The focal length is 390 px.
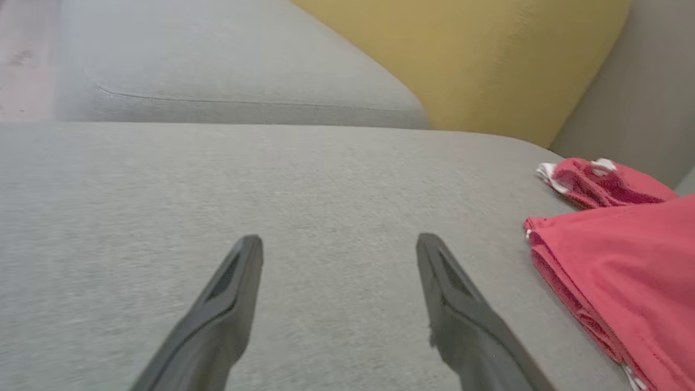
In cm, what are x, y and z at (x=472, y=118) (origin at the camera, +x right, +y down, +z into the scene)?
(22.6, -14.0, 71.8)

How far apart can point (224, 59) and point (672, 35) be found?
0.771m

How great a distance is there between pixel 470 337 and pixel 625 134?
34.60 inches

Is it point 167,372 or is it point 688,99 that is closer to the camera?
point 167,372

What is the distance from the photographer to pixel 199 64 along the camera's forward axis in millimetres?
510

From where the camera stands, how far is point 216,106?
0.487m

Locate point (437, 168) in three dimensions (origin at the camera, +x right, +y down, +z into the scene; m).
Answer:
(0.087, -0.026, 0.382)

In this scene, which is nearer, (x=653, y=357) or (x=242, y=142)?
(x=653, y=357)

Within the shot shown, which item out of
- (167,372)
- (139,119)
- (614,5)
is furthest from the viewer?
(614,5)

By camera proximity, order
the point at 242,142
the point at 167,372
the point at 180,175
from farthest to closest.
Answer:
the point at 242,142
the point at 180,175
the point at 167,372

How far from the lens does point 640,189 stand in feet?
1.237

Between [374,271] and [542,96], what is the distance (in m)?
0.658

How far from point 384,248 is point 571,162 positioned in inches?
11.16

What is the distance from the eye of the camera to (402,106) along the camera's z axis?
667 mm

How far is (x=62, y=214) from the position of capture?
0.645ft

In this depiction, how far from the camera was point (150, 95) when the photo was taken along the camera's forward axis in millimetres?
450

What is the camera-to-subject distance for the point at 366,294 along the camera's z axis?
20.8 centimetres

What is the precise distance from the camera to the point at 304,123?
0.561 metres

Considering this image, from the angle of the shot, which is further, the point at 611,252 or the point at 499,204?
the point at 499,204

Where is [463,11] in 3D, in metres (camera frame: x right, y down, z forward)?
(0.202, -0.322, 0.696)

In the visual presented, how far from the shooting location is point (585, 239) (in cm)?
26.5

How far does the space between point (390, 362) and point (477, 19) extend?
0.653 m

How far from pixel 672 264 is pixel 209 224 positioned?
28.6 cm
